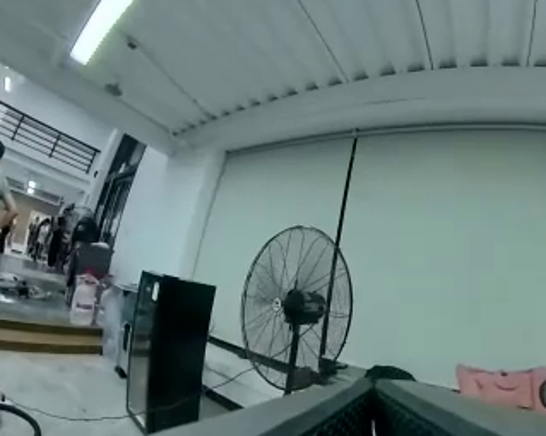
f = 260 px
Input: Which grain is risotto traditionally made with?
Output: Short-grain rice, such as arborio
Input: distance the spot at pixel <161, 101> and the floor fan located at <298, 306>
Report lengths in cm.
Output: About 323 centimeters
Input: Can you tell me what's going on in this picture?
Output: It's a tilted, wide-angle view of a large indoor space with a metal-ribbed ceiling, a big caged fan beside a black cabinet-like box, and people in the background at the left.
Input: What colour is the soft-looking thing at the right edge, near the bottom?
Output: It's pink.
